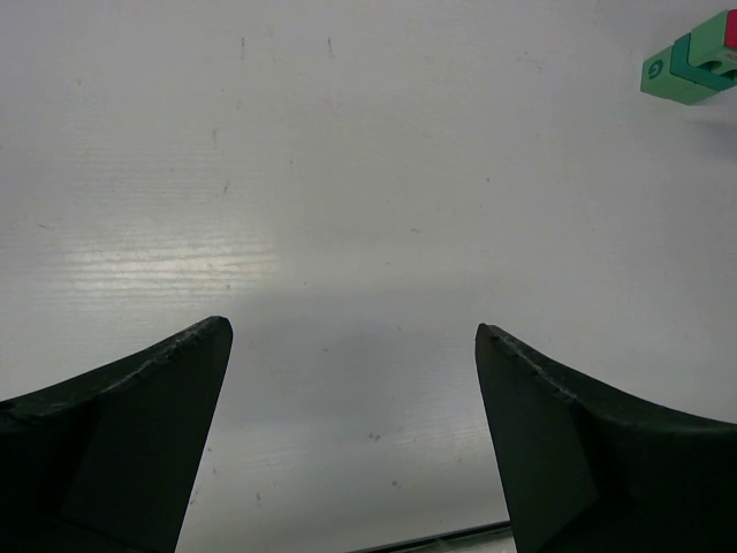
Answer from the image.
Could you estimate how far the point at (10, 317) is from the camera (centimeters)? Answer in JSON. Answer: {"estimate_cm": 28.0}
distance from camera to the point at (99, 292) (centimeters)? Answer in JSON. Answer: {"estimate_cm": 29.3}
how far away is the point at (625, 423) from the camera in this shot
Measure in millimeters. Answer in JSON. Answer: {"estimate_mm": 67}
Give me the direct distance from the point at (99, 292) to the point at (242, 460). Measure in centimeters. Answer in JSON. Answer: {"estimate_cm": 14.8}
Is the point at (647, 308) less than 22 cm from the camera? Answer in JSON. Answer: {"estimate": false}
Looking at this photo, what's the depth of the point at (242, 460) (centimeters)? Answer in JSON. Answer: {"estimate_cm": 31.4}
